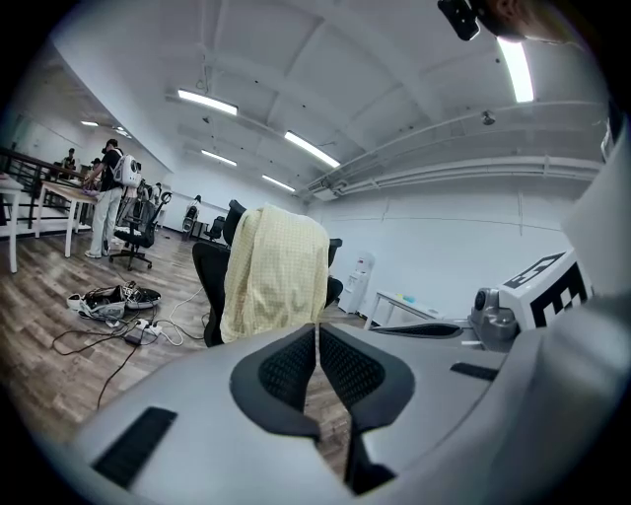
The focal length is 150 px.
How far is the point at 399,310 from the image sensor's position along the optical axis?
6.975 feet

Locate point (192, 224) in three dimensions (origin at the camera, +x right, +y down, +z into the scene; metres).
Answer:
(-3.576, -0.795, 3.638)

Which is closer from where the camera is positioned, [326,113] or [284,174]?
[326,113]

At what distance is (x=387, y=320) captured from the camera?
81.70 inches

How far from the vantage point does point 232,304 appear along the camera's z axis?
245 millimetres

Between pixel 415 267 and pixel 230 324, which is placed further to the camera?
pixel 415 267

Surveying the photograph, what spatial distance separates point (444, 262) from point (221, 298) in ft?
8.690

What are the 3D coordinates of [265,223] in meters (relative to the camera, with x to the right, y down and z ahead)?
(-0.081, -0.047, 0.239)

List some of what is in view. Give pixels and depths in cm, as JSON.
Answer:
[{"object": "chair", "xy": [209, 277], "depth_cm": 43.3}, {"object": "yellow garment", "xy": [275, 272], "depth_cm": 22.1}]

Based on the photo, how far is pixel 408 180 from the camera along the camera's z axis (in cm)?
219.1

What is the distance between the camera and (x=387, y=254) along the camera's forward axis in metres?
2.703

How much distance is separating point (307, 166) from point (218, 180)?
3184mm

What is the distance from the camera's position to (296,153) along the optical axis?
3.677 meters

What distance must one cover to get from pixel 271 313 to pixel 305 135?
4.103m

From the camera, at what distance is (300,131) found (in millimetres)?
2989

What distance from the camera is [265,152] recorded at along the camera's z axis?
3.953 m

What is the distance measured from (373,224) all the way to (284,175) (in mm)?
3662

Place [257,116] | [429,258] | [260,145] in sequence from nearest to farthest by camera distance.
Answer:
[429,258] < [257,116] < [260,145]
